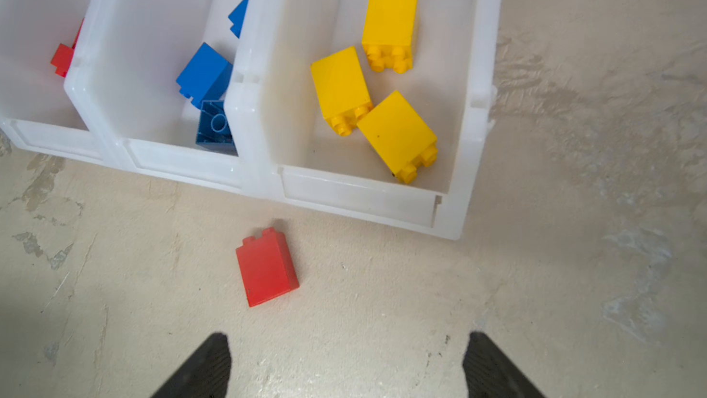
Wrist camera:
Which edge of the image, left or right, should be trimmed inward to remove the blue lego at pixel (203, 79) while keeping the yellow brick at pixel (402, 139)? left
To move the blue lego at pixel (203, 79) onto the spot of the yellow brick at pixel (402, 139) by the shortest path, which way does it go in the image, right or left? right
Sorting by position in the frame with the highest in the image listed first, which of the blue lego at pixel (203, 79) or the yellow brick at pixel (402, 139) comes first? the blue lego
